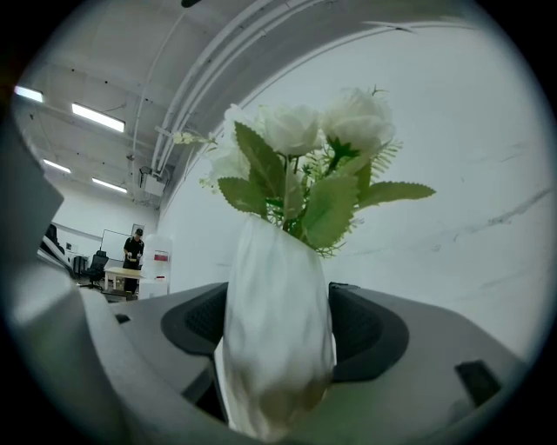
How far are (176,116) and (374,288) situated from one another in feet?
8.660

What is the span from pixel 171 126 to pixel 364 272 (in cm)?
278.6

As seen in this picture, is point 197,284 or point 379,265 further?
point 197,284

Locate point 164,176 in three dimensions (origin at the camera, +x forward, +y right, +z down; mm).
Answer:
(3029, -3337, -1295)

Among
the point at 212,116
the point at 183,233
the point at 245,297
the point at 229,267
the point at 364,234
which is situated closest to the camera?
the point at 245,297

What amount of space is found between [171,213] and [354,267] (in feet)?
8.612

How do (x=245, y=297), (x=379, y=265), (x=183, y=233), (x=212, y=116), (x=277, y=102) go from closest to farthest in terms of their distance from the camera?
(x=245, y=297) < (x=379, y=265) < (x=277, y=102) < (x=183, y=233) < (x=212, y=116)

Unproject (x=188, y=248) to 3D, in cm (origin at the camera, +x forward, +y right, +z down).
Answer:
(85.3, -67.1, 20.2)

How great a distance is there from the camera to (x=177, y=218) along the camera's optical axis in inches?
55.92

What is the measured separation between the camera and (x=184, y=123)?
1.504m

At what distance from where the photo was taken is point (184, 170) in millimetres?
1939

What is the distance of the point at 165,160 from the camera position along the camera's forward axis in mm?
2136

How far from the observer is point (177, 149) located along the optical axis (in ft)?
8.319

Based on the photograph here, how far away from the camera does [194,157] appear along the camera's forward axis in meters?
1.644

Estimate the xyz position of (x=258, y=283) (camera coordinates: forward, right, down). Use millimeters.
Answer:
(61, -10, 31)

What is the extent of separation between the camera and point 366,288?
20.4 centimetres

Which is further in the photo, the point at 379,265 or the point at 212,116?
the point at 212,116

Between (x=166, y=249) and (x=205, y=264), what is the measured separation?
3.895 feet

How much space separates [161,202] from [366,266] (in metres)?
6.370

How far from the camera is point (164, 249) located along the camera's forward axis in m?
1.250

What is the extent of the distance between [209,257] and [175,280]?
832 mm

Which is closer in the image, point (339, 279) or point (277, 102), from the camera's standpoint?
point (339, 279)

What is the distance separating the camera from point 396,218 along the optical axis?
0.203m
